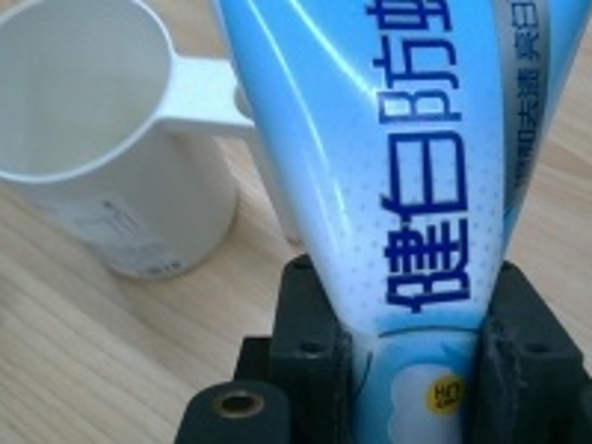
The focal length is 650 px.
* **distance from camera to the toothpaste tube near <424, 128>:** 7.6 cm.
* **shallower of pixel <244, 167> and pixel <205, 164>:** Pixel <205, 164>.
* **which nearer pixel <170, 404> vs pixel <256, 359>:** Pixel <256, 359>.
